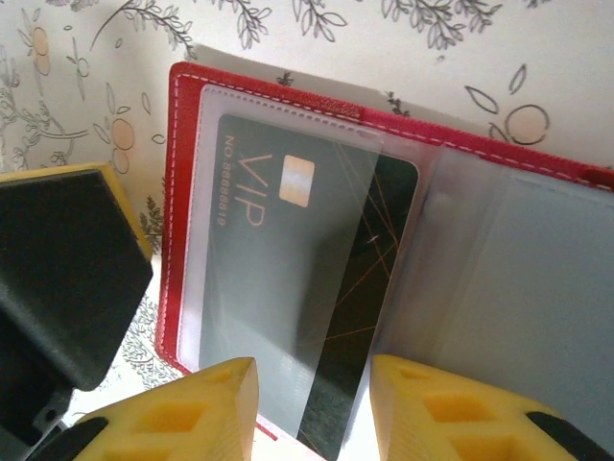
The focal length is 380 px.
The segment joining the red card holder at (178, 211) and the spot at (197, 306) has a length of 0.033 m.
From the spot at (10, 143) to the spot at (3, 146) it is 0.008 m.
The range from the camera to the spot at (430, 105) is 0.078 m.
